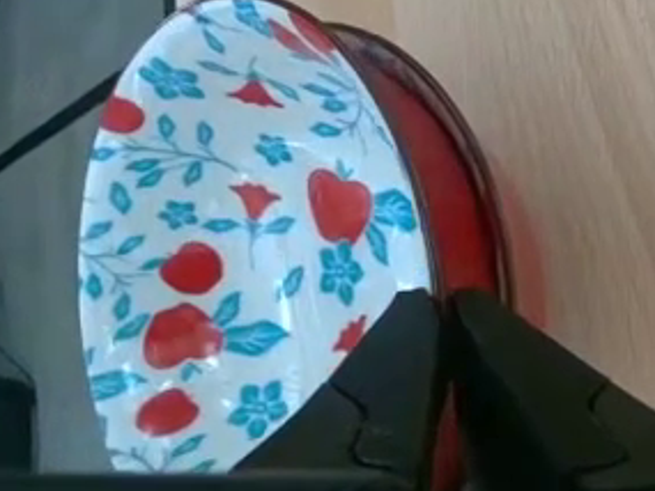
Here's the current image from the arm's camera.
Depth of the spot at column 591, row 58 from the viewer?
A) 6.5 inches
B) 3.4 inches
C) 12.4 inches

A) 6.5 inches

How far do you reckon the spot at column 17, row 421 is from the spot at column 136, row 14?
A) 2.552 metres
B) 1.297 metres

B) 1.297 metres

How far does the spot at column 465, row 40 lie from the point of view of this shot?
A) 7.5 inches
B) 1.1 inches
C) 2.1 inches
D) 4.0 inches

A) 7.5 inches

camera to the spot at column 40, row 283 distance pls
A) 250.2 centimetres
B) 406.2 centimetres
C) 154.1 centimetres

A) 250.2 centimetres

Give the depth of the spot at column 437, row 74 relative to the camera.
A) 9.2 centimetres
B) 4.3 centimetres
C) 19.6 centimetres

C) 19.6 centimetres

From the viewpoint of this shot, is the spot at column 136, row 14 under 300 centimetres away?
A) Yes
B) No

A) Yes

